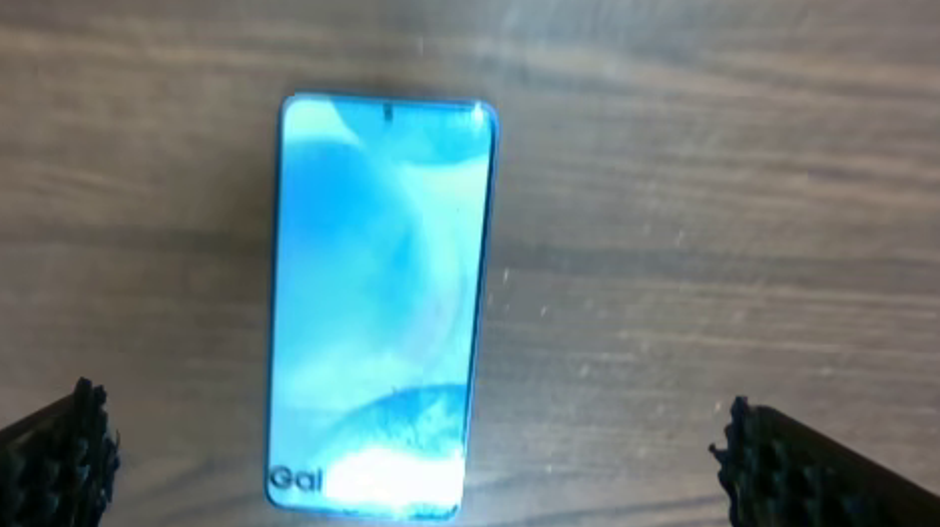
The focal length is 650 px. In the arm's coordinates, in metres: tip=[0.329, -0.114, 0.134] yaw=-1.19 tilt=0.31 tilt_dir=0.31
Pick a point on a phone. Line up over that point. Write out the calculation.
Phone: pixel (385, 177)
Where the gripper would land: (413, 240)
Error right in the picture: about -0.009 m
Error up in the picture: about 0.022 m
Picture right, in the arm's axes = (cos(yaw), sin(yaw)) = (cos(-1.19), sin(-1.19)) = (0.372, -0.928)
Picture up, in the arm's axes = (-sin(yaw), cos(yaw)) = (0.928, 0.372)
Move = error right * picture right + error up * picture up = -0.009 * (0.372, -0.928) + 0.022 * (0.928, 0.372) = (0.017, 0.017) m
Target = tip + move = (0.329, -0.114) + (0.017, 0.017) = (0.346, -0.097) m
Length of the move = sqrt(0.017^2 + 0.017^2) = 0.024 m
Already lined up (within 0.02 m)? 0.024 >= 0.02, so no
